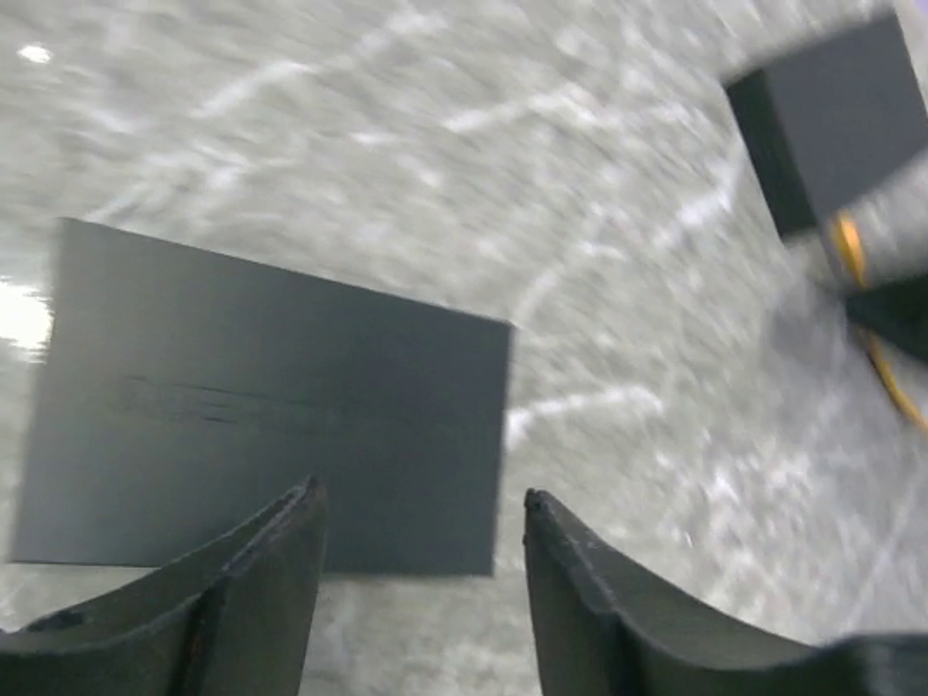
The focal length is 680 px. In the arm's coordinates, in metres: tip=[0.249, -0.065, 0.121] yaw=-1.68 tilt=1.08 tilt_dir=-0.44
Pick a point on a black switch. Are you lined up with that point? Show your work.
Black switch: at (831, 113)
Where the gripper would land if it went straight down: (273, 497)
Gap right in the image ≈ 0.305 m
Gap up in the image ≈ 0.222 m
Image right, in the arm's axes = (cos(yaw), sin(yaw)) = (cos(-1.68), sin(-1.68)) = (-0.109, -0.994)
Image up, in the arm's axes = (-sin(yaw), cos(yaw)) = (0.994, -0.109)
Move = gap right * image right + gap up * image up = 0.305 * (-0.109, -0.994) + 0.222 * (0.994, -0.109) = (0.187, -0.327) m
Goal = tip + move = (0.249, -0.065) + (0.187, -0.327) = (0.436, -0.392) m
Length of the move = sqrt(0.187^2 + (-0.327)^2) = 0.377 m
Lined up (within 0.02 m)? 0.377 >= 0.02, so no
